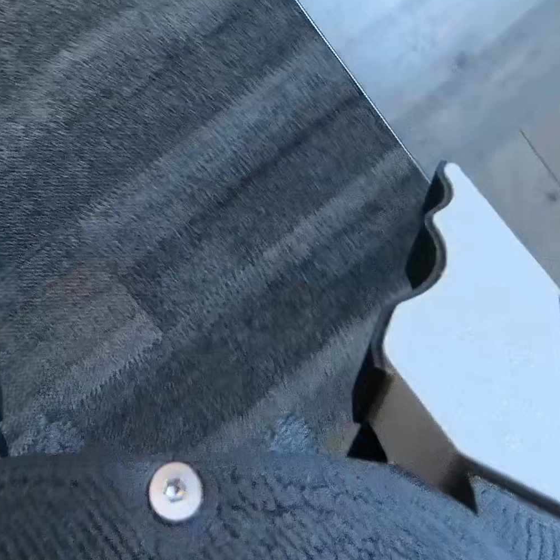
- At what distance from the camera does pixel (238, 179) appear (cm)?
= 79.3
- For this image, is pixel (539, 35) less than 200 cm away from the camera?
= yes
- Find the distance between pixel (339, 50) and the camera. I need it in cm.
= 79.8
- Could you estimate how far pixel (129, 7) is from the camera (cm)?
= 66.4
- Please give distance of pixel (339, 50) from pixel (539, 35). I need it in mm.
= 404
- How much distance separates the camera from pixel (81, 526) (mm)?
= 51
